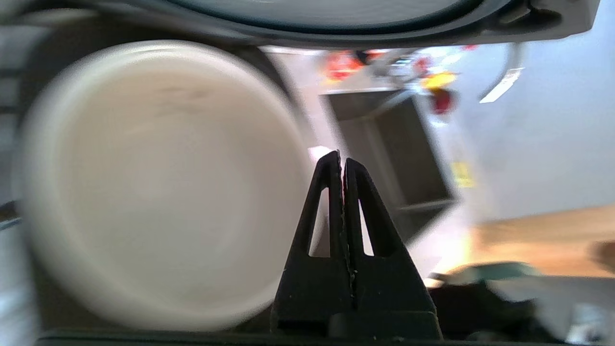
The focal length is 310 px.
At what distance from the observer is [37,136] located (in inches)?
8.11

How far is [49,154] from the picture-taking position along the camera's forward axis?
20.8 cm

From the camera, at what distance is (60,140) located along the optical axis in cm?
21.5

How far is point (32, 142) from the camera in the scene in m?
0.206

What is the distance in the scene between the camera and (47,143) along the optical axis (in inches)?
8.20

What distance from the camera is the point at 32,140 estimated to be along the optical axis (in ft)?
0.678

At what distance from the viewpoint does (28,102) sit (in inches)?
8.72

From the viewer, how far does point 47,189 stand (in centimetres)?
20.4

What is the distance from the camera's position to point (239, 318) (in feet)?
0.800
